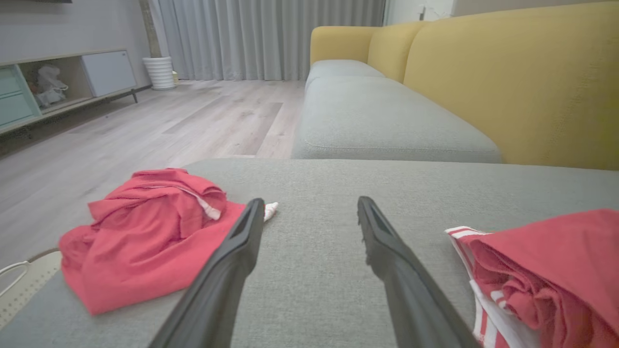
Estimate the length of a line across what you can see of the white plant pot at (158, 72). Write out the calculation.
True size ≈ 28.8 cm
Endpoints: (148, 74), (172, 71)
Apparent size = √((172 − 148)² + (74 − 71)²) = 24 px
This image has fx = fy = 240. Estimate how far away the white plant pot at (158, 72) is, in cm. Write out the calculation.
Depth = focal length × true size ÷ apparent size = 240 × 28.8 ÷ 24 = 288.0 cm
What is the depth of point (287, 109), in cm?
215.3
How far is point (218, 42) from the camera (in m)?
3.368
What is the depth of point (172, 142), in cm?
149.4
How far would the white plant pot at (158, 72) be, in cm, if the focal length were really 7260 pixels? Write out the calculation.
Depth = focal length × true size ÷ apparent size = 7260 × 28.8 ÷ 24 = 8712.0 cm
